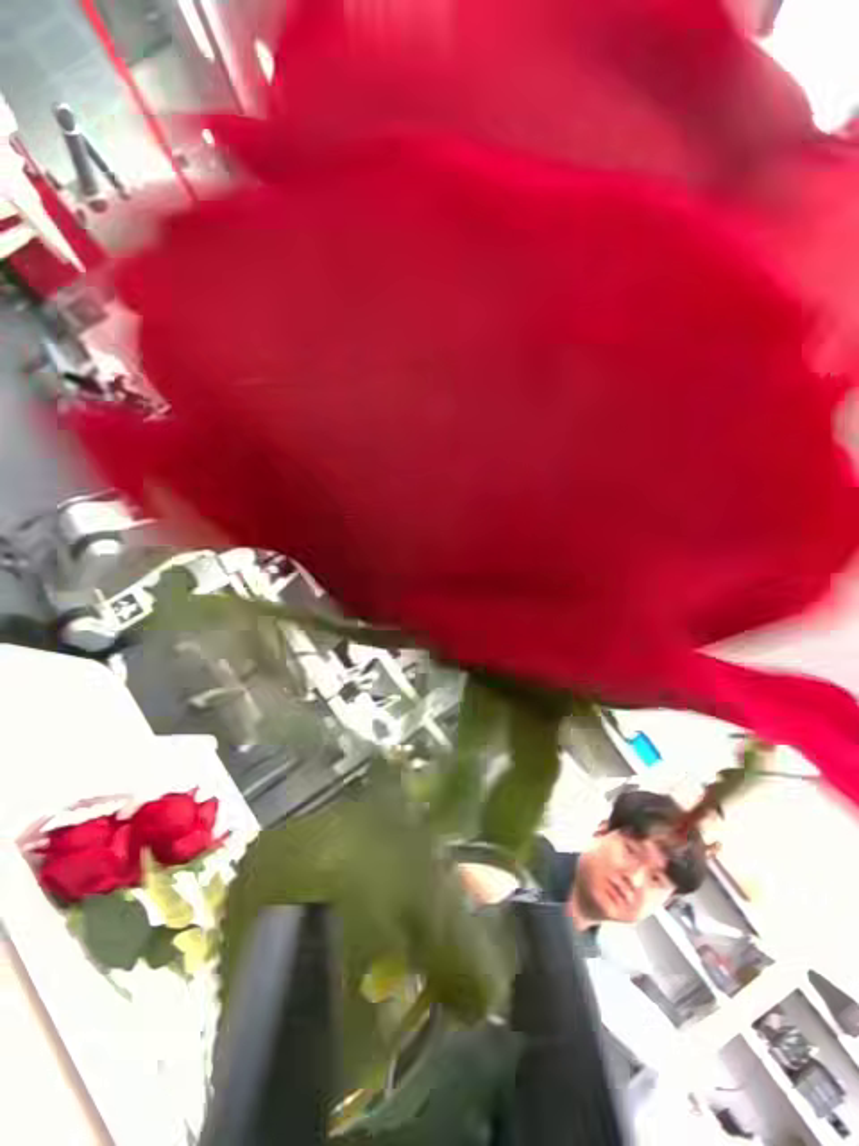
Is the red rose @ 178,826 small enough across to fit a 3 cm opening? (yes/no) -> no
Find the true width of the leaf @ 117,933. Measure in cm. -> 4.9
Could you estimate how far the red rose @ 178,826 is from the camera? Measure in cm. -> 58.9
